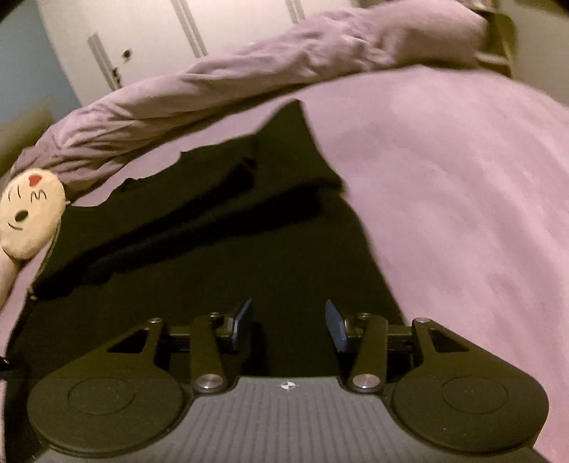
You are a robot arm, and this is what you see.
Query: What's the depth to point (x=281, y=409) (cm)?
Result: Estimated at 4.8 centimetres.
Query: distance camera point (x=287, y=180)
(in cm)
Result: I'd say 22.0 centimetres.
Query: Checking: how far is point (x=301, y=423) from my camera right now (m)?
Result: Close to 0.043 metres.
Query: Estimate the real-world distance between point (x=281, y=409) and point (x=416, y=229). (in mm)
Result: Around 177 millimetres, point to point.
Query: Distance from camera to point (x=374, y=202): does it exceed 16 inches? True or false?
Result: false
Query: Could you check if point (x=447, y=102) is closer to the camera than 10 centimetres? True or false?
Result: false
